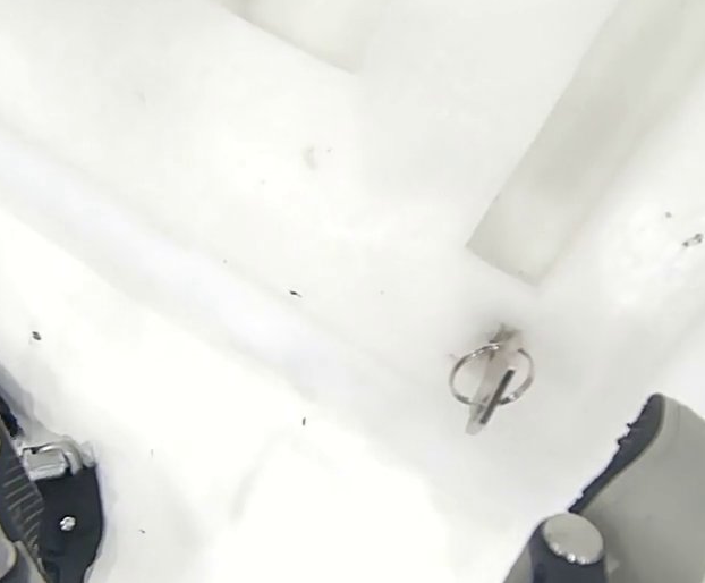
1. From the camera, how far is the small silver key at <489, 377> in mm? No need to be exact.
153mm
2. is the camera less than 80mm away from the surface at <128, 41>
no
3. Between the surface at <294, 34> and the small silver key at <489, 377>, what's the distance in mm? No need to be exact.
107mm
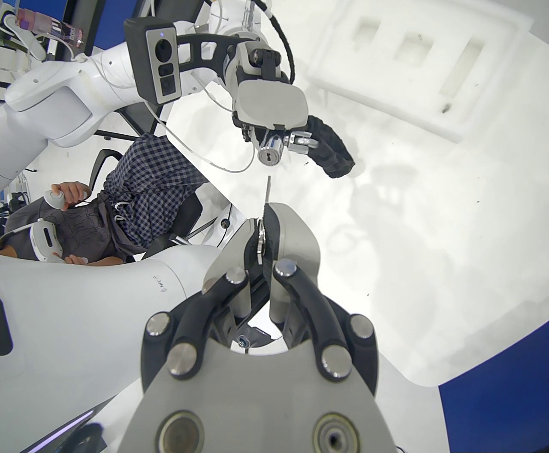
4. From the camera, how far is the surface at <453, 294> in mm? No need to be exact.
368mm
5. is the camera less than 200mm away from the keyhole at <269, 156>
yes
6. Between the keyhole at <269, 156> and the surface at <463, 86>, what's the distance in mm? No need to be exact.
378mm
